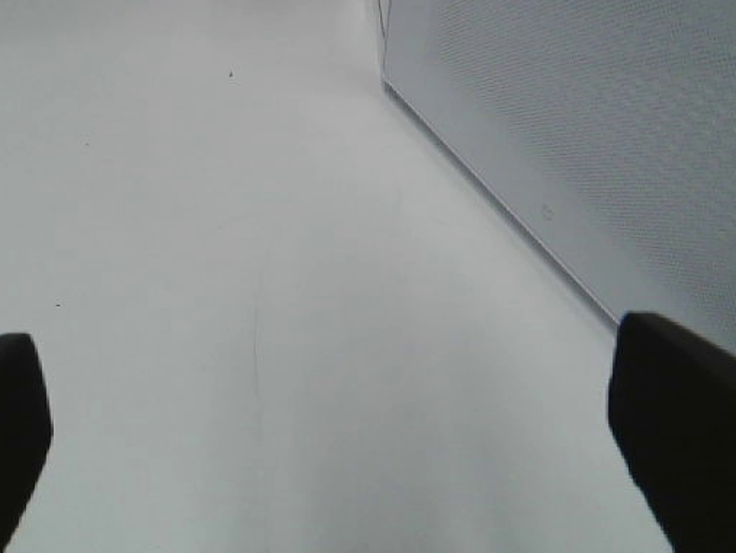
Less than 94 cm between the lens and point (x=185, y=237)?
yep
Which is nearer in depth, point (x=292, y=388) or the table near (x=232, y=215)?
point (x=292, y=388)
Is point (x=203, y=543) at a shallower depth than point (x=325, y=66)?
yep
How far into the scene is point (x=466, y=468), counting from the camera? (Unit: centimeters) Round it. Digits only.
38
